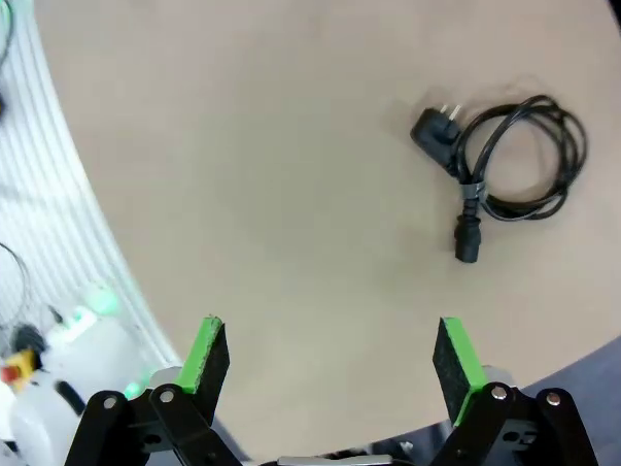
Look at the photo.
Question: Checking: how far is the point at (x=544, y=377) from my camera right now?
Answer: I'd estimate 37.3 cm.

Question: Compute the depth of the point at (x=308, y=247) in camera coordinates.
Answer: Close to 34.9 cm.

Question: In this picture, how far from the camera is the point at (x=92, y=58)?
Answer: Somewhere near 31.5 cm.

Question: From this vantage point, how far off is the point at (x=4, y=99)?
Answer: Its depth is about 47.9 cm.

